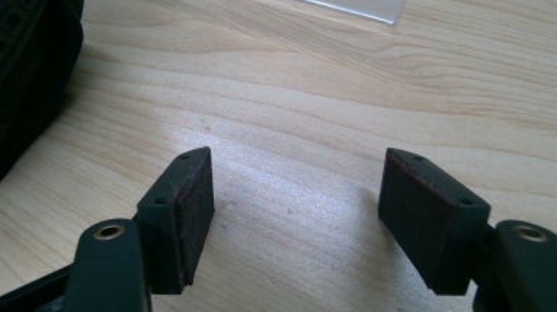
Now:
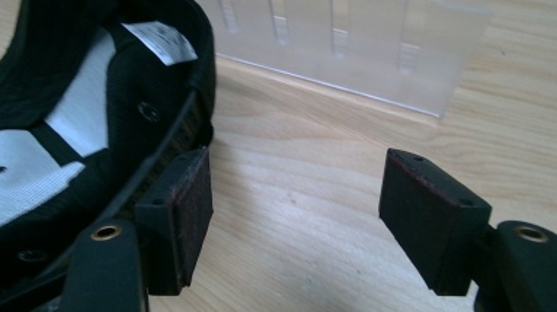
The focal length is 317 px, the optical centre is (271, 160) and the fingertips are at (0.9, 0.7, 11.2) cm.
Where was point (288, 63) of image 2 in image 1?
out of view
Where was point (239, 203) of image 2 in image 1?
[133, 133]
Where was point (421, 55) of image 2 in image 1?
out of view
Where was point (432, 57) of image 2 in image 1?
out of view
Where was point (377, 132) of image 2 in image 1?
[318, 43]
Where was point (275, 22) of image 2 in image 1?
out of view
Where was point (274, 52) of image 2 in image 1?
out of view
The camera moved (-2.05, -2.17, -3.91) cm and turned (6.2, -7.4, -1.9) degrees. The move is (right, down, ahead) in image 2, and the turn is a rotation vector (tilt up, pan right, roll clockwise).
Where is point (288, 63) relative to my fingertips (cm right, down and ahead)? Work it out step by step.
In image 1: out of view, so can't triangulate
Estimated depth ≈ 21.6 cm
Right of the camera = (x - centre x) · depth / focal length = (288 - 271) · 21.6 / 317 = 1.2 cm
Down from the camera = (y - centre y) · depth / focal length = (63 - 160) · 21.6 / 317 = -6.6 cm
From the fingertips = (right, down, depth) - fingertips = (1.2, -6.6, 21.6) - (0.9, 0.7, 11.2) = (0.3, -7.3, 10.4) cm
Is that point where the fingertips would close? no
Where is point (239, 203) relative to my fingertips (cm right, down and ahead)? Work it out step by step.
In image 1: (133, 133)
Lens distortion: small
With the camera's turn undone = (133, 133) rotated by (-6.2, 7.4, 1.9) degrees = (180, 164)
Parallax in x = 180 - 239 = -59 px
Pixels from centre = 180 - 271 = -91 px
Depth = (focal length · move right - pixels from centre · move ahead) / parallax = (317 · (-2.05) - (-91) · (-3.91)) / (-59) = (-649.85 - 355.81) / (-59) = -1005.66 / (-59) = 17.0 cm
Right of the camera = (x - centre x) · depth / focal length = (239 - 271) · 17.0 / 317 = -1.7 cm
Down from the camera = (y - centre y) · depth / focal length = (203 - 160) · 17.0 / 317 = 2.3 cm
From the fingertips = (right, down, depth) - fingertips = (-1.7, 2.3, 17.0) - (0.9, 0.7, 11.2) = (-2.6, 1.6, 5.8) cm
Is that point where the fingertips would close? no
